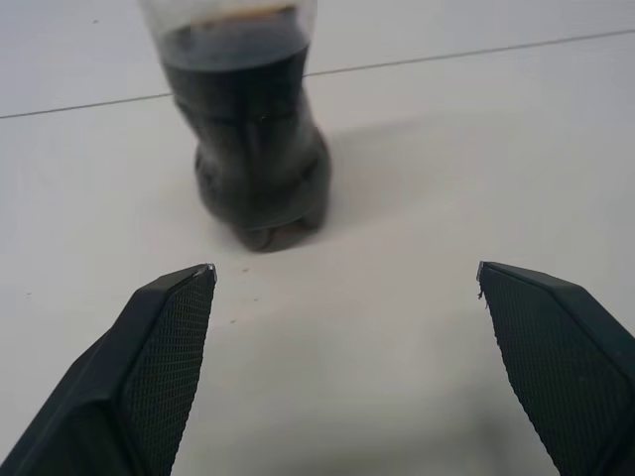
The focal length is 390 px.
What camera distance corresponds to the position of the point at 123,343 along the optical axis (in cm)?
6.4

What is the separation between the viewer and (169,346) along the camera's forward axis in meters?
0.071

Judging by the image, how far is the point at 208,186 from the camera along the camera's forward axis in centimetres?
14.3

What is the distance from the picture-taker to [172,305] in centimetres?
7.4

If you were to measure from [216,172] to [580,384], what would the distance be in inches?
4.51

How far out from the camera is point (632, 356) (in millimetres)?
60

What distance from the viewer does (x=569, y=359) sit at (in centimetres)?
6.9

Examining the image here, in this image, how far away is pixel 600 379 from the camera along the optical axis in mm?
62

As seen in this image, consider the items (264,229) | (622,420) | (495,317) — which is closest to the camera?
(622,420)

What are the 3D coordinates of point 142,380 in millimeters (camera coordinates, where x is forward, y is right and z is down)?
(62, -27, 22)

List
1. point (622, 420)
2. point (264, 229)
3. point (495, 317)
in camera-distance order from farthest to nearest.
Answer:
point (264, 229), point (495, 317), point (622, 420)

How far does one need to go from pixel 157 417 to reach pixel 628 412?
7.3cm

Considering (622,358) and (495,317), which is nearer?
(622,358)

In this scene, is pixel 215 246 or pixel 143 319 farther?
pixel 215 246

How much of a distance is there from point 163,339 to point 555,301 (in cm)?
7.1

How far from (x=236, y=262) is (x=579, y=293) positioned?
0.112m

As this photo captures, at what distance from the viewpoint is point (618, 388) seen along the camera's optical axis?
0.059 m

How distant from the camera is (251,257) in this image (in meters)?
0.152

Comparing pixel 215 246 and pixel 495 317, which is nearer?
pixel 495 317

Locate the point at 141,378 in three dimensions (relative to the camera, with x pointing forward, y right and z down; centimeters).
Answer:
(6.2, -2.8, 2.2)

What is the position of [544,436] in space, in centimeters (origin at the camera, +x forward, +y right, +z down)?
(7.2, 4.3, 3.6)

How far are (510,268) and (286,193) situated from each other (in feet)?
0.253
